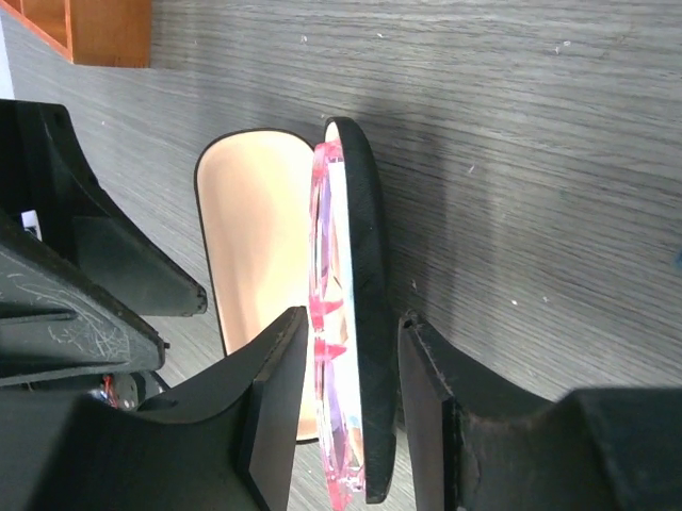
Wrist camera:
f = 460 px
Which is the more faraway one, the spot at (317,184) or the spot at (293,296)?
The spot at (293,296)

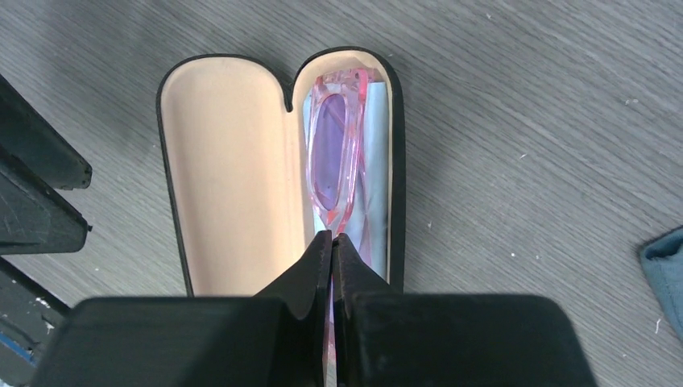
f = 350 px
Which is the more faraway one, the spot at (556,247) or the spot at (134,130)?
The spot at (134,130)

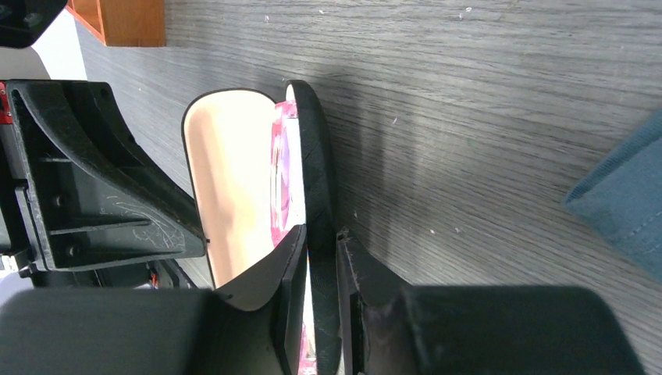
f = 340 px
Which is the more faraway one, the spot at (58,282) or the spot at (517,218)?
The spot at (58,282)

